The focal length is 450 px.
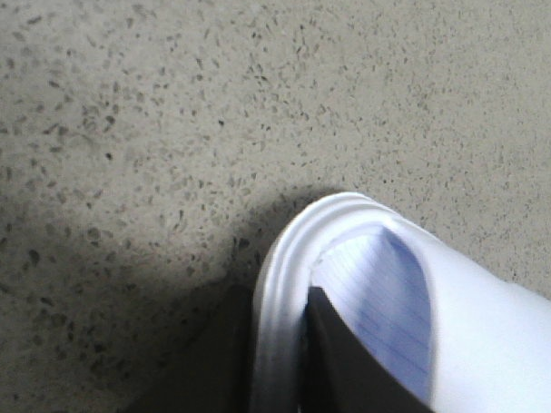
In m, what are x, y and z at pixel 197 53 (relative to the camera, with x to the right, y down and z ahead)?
(-0.023, -0.045, 0.129)

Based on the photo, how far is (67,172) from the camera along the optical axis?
0.343 feet

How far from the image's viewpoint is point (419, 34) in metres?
0.208

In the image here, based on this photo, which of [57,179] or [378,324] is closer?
[57,179]

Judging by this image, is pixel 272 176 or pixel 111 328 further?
pixel 272 176

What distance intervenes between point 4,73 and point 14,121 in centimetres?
1.0

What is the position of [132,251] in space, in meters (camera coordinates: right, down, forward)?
(-0.036, 0.011, 0.113)

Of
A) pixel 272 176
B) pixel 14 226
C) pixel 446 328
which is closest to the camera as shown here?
pixel 14 226

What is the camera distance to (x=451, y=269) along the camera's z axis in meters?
0.136

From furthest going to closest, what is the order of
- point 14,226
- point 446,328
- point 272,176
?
point 272,176, point 446,328, point 14,226

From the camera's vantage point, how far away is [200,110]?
0.129 meters

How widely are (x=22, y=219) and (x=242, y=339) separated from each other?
0.054m

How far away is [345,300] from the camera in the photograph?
135 mm

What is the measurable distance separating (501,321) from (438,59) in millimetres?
134

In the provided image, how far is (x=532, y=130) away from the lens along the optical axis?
281 mm

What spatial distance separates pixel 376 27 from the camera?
18.7cm

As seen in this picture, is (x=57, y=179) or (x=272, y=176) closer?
(x=57, y=179)

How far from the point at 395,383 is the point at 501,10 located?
267 mm

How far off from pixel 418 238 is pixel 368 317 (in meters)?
0.029

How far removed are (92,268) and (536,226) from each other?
0.264m

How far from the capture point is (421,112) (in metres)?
0.205

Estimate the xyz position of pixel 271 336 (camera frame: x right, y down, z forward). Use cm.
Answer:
(-0.1, 2.7, 9.5)

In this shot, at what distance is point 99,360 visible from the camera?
0.107 meters
